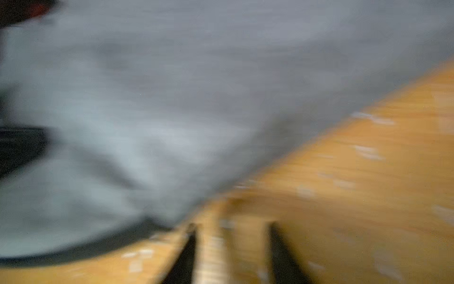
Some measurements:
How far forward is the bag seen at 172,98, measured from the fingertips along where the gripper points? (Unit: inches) 1.4 in
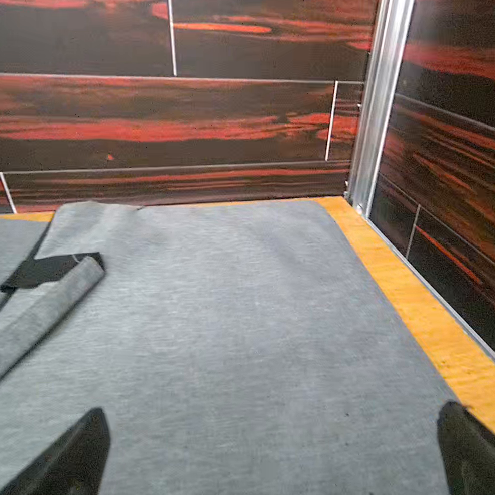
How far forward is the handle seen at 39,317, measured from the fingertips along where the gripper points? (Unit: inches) 4.6 in
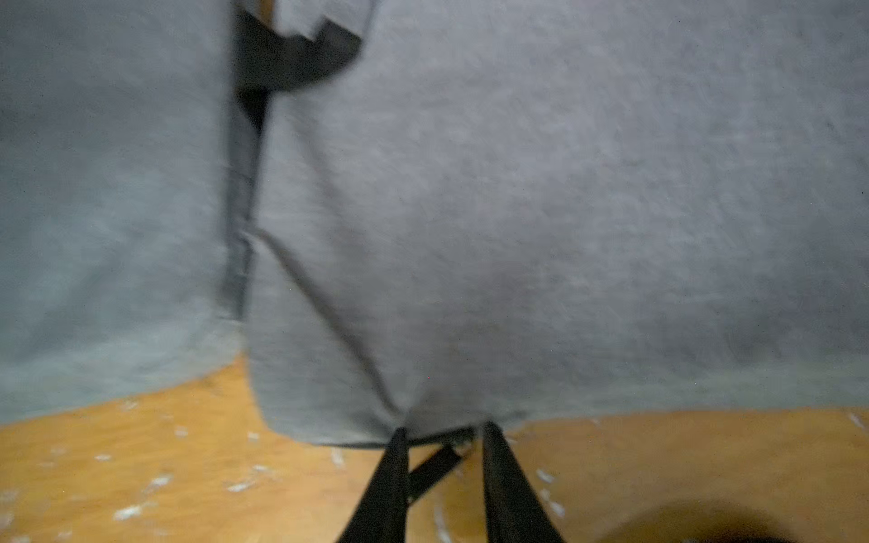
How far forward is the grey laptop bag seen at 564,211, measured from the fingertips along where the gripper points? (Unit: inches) 1.5 in
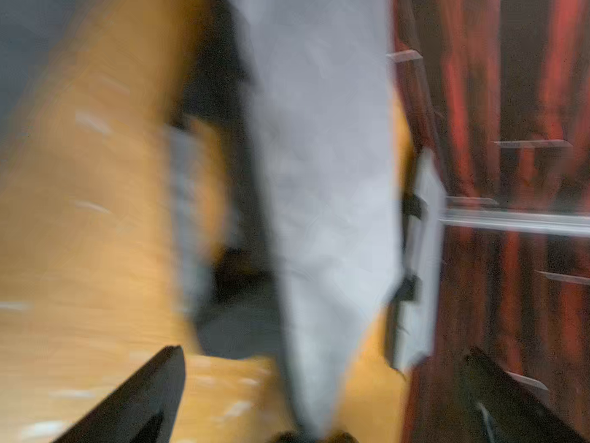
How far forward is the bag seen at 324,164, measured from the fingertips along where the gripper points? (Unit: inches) 6.3 in
